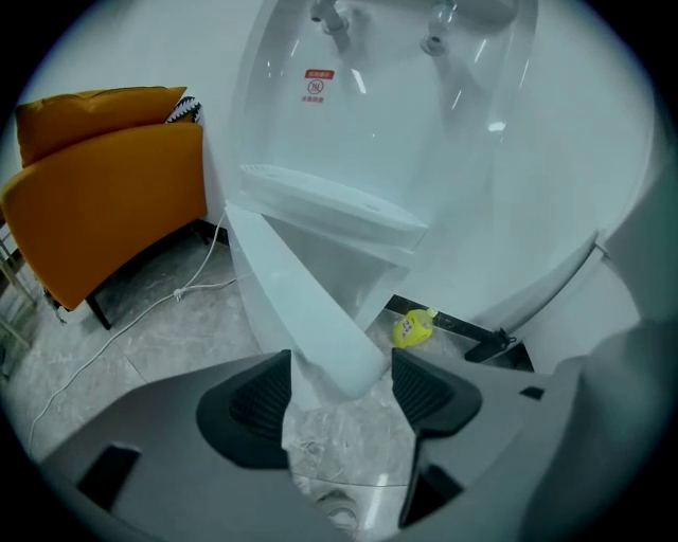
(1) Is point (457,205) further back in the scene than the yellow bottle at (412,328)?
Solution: no
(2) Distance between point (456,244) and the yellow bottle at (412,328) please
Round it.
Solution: 31 cm
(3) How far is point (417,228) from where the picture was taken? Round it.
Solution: 15 cm
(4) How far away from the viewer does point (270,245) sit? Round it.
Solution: 15 cm
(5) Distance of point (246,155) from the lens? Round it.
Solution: 16 cm
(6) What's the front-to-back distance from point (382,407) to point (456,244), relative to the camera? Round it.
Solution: 6 cm
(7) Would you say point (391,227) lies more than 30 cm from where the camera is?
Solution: no
